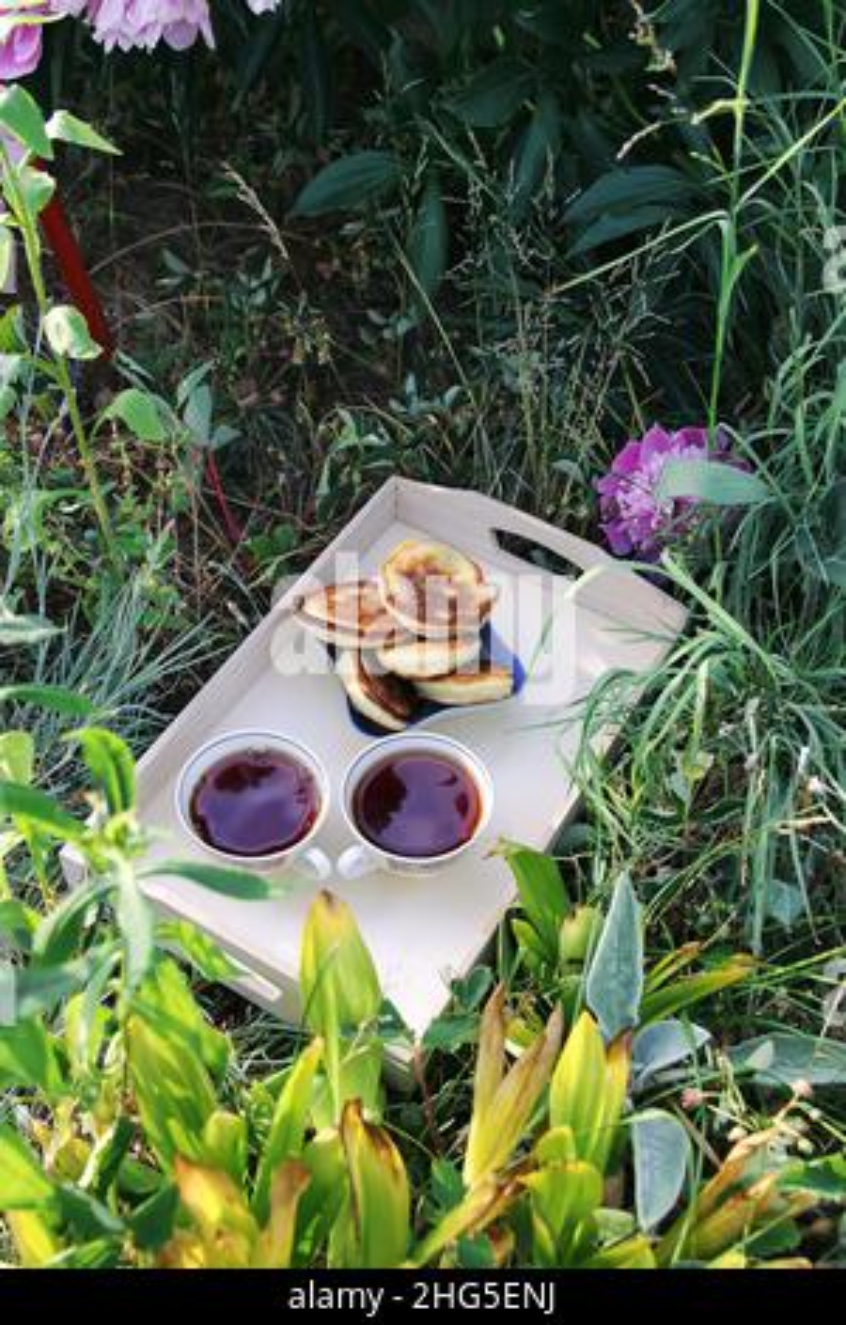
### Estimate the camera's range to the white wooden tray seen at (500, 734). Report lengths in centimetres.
around 154.1 cm

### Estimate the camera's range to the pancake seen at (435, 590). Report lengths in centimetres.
around 154.7 cm

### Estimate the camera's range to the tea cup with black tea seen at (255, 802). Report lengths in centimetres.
around 148.6 cm

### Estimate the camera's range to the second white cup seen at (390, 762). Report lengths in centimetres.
around 150.4 cm

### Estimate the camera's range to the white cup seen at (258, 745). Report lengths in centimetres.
around 150.2 cm

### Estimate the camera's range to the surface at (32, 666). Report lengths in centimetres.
around 167.5 cm

